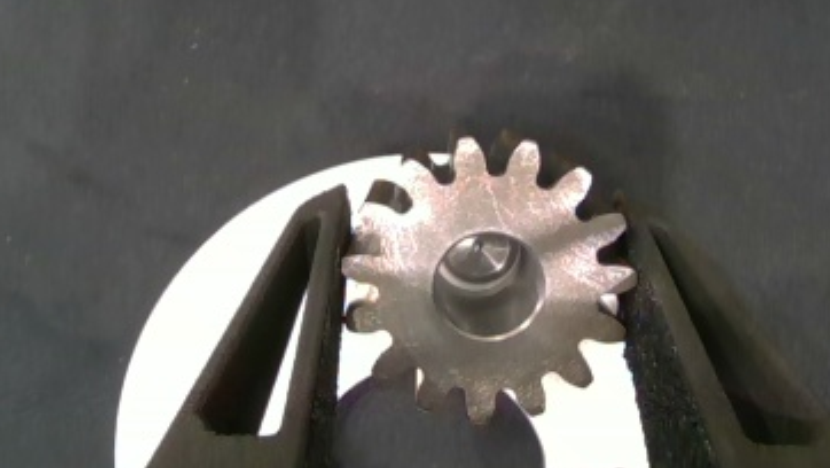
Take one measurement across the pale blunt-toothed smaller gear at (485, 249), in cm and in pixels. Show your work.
Physical span ≈ 3.5 cm
Endpoints: (471, 142), (505, 392)
Span in the image = √((505 - 471)² + (392 - 142)²) = 252 px
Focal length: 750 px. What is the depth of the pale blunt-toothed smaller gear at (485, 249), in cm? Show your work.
Depth = focal length × physical span / span in the image = 750 × 3.5 / 252 = 10.4 cm
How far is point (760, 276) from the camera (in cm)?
16.1
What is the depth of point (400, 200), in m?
0.107
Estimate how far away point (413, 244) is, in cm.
10.3
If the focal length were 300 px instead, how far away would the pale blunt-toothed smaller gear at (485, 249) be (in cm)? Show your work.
Depth = focal length × physical span / span in the image = 300 × 3.5 / 252 = 4.2 cm
